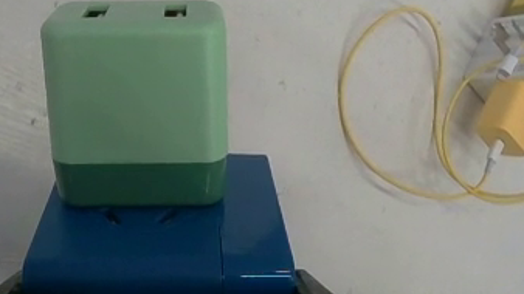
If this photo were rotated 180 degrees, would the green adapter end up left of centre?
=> No.
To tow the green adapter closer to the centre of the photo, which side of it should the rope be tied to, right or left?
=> Right.
